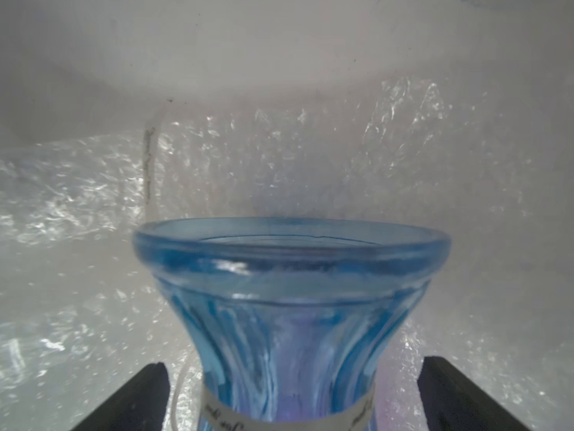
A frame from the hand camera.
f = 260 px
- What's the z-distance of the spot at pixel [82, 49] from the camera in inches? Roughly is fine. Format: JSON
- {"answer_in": 5}
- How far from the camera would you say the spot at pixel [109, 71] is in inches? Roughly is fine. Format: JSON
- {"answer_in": 5}
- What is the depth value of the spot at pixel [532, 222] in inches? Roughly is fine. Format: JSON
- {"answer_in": 6}
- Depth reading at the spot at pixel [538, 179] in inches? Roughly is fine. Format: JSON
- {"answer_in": 6}
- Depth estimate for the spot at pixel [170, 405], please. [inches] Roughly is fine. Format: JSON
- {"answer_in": 6}
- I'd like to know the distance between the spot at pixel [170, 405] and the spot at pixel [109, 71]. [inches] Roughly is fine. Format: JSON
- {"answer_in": 7}
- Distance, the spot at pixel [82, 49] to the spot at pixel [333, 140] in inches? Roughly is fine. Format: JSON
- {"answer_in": 6}
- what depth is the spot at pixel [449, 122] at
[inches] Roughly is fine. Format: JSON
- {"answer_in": 6}
